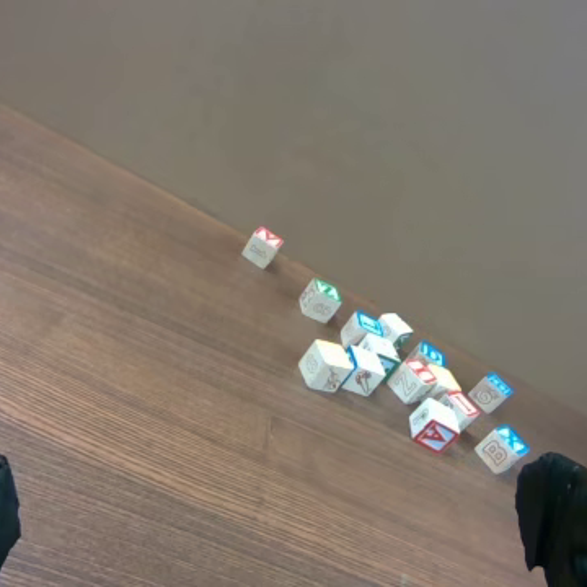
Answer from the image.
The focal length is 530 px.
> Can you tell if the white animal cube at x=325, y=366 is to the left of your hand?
No.
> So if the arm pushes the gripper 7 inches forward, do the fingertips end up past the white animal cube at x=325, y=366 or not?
No.
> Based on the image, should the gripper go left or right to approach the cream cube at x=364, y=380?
Right.
